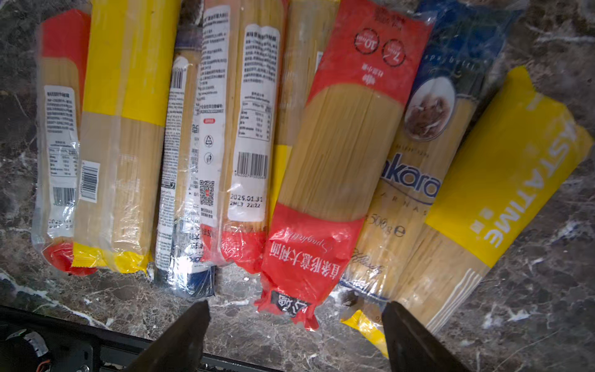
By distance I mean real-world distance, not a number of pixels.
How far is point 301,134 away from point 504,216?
0.615 feet

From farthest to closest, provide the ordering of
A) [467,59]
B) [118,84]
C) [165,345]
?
[118,84], [467,59], [165,345]

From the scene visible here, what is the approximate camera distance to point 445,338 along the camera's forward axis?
0.222 m

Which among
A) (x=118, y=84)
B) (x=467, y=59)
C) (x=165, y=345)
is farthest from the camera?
(x=118, y=84)

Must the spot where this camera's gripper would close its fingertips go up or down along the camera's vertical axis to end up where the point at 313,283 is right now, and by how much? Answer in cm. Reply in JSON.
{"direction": "down", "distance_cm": 1.9}

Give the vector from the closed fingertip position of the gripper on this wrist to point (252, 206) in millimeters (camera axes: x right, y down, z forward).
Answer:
(-38, -38, 97)

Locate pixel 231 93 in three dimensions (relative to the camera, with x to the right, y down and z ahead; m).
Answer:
(-0.058, -0.084, 0.189)

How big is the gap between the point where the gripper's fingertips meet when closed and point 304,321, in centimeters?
11.1

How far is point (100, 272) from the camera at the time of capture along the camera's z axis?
279 mm

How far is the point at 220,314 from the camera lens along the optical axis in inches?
10.15

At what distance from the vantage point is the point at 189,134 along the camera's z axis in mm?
215

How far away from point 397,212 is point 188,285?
0.741 feet

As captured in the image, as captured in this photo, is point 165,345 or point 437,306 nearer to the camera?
point 165,345

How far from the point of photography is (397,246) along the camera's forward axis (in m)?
0.185

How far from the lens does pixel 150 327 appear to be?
0.273 m

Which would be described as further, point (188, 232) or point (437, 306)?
point (188, 232)

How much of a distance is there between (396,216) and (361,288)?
6.9 centimetres

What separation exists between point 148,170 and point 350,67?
0.704ft

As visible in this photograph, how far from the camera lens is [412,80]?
181 millimetres

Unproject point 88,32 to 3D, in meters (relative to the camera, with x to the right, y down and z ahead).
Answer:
(-0.226, -0.164, 0.228)

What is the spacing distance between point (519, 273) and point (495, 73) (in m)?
0.187

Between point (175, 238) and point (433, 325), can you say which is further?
point (175, 238)

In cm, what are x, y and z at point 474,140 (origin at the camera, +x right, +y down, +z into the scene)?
(16.6, -4.5, 19.3)

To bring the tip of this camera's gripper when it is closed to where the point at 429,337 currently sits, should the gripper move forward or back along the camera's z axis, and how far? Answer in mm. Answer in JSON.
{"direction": "back", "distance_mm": 26}

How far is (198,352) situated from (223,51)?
0.212m

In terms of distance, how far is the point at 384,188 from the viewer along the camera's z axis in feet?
0.617

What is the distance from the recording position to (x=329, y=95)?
0.577 ft
